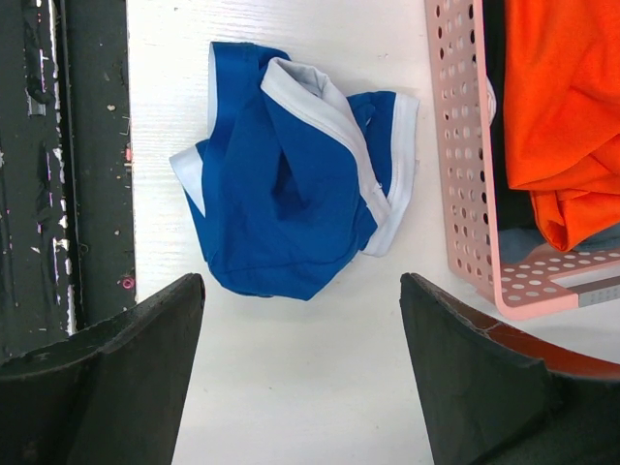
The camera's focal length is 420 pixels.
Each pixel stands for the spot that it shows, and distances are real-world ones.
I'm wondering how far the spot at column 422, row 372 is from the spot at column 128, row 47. about 29.0 centimetres
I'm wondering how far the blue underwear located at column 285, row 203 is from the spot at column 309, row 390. about 18.5 centimetres
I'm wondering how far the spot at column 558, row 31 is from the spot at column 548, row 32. about 0.5 centimetres
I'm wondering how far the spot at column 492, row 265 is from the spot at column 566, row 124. about 10.0 centimetres
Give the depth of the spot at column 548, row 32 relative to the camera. about 25.0 centimetres
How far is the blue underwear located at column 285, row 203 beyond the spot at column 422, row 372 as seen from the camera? about 14.9 centimetres
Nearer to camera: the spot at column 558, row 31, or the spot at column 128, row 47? the spot at column 558, row 31
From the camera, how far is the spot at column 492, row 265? about 28.5 centimetres
